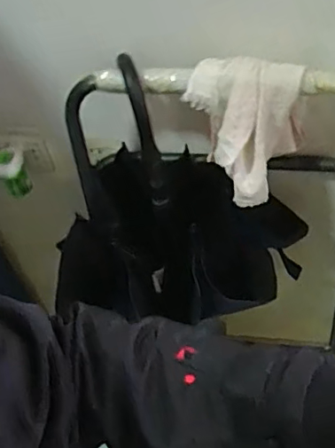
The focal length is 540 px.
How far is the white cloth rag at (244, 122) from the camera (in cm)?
86.7
